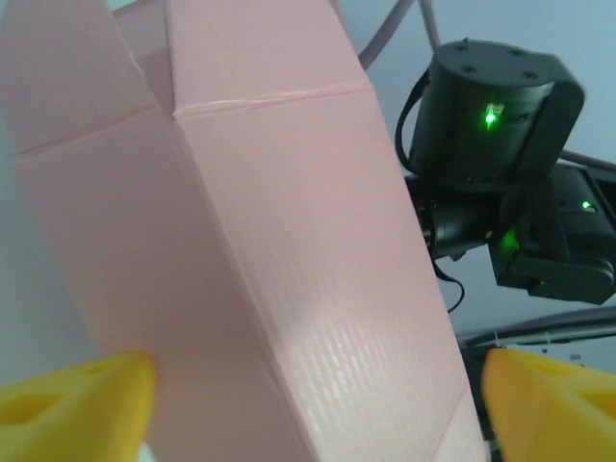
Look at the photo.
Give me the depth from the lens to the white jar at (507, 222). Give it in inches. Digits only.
Not in this picture
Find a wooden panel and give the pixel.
No wooden panel in this image
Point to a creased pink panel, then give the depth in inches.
(289, 242), 3.9 inches
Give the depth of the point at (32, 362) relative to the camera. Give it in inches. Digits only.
6.0
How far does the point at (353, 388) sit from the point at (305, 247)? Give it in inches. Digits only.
1.6
